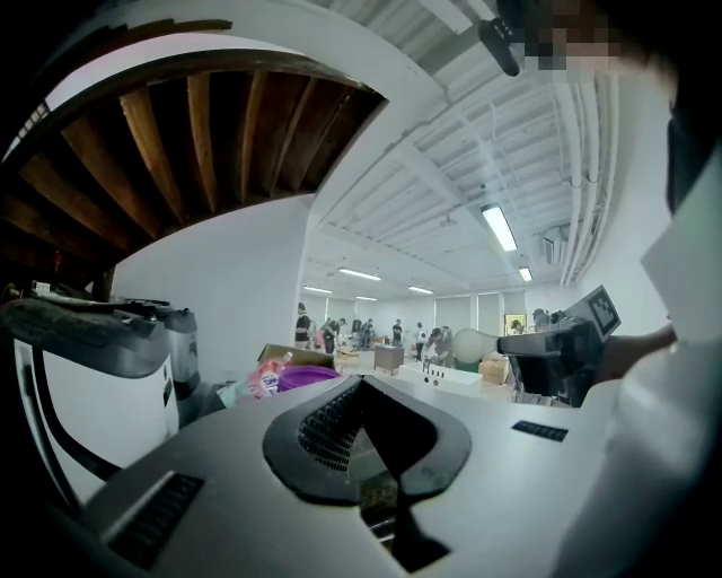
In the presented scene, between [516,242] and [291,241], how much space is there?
2.79 meters

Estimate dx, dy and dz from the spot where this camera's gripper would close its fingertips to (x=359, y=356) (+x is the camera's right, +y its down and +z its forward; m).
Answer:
(-0.013, 1.934, 4.911)

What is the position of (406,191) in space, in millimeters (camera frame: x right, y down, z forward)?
(538, -1141, 1746)

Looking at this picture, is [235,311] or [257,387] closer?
[257,387]

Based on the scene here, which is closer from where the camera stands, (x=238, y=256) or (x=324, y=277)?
(x=238, y=256)

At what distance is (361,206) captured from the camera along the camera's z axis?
209.8 centimetres

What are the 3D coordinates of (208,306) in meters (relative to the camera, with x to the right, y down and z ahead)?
(-1.273, 0.128, 1.156)

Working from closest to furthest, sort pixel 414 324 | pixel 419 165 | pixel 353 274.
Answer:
pixel 419 165, pixel 353 274, pixel 414 324

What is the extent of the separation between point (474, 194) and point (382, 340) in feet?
14.32

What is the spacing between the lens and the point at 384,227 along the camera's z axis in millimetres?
2574

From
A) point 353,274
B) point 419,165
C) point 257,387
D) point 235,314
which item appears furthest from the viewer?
point 353,274

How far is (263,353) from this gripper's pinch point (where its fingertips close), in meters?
1.17

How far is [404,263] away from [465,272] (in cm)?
166.8

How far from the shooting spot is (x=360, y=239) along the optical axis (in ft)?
9.49

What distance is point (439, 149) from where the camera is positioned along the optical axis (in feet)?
3.82

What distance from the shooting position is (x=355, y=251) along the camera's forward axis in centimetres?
332.4

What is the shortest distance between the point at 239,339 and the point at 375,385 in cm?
164.9

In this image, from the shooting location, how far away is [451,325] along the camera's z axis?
16.453 ft

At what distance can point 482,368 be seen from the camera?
3.54 metres

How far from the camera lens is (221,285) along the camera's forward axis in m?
1.24

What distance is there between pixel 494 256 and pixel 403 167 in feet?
8.71

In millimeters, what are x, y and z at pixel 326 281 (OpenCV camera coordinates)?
(-928, -271, 4752)

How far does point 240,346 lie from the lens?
1297mm

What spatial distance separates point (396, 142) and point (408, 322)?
16.165 ft

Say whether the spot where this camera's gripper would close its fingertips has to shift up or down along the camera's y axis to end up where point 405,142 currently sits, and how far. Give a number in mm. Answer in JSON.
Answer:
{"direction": "up", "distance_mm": 1101}

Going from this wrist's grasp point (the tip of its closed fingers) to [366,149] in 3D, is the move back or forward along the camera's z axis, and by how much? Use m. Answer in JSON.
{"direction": "forward", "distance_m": 0.946}

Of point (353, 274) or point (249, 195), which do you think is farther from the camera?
point (353, 274)
